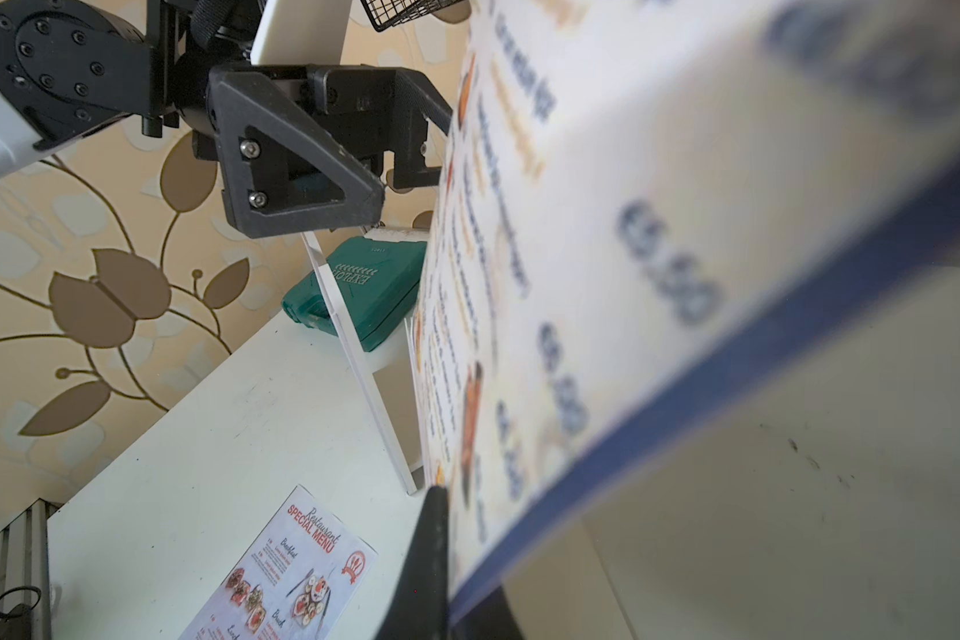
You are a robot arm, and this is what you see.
1. Operator check: the Special Menu left or right of TCP? Answer in JSON.
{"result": "left"}
2. vertical offset of the Special Menu from the tool axis in the gripper's own frame? I need it in cm. A rough figure will do. Answer in JSON. Positive means down.
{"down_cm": 30}
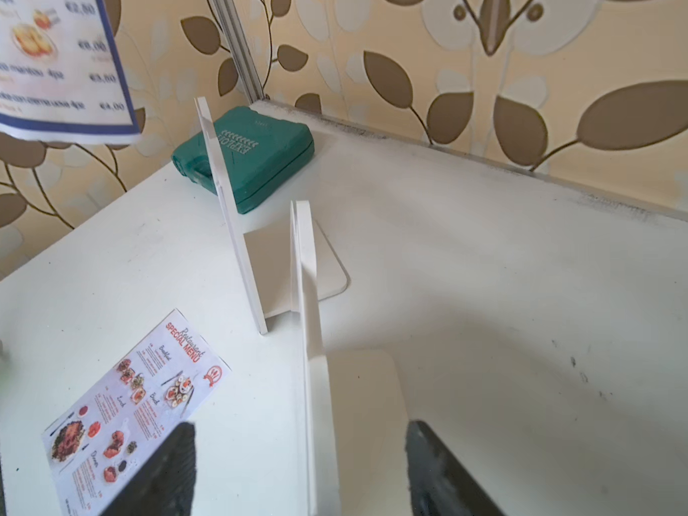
3. Operator check: the Special Menu at pixel (x=137, y=414) left or right of TCP? Answer in JSON.
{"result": "left"}
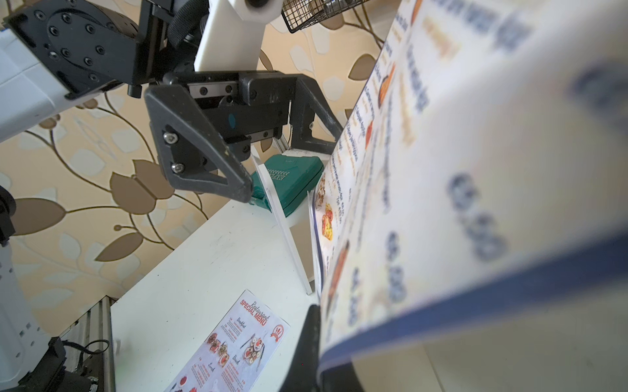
4. Operator check: the Special Menu left or right of TCP? Answer in JSON.
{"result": "left"}
